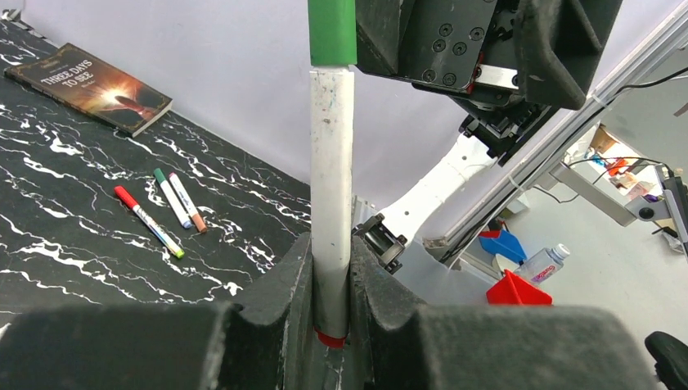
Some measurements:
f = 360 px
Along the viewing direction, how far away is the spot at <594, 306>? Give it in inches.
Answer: 88.8
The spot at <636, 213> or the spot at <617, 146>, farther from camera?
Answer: spot at <617, 146>
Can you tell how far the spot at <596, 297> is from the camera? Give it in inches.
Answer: 89.8
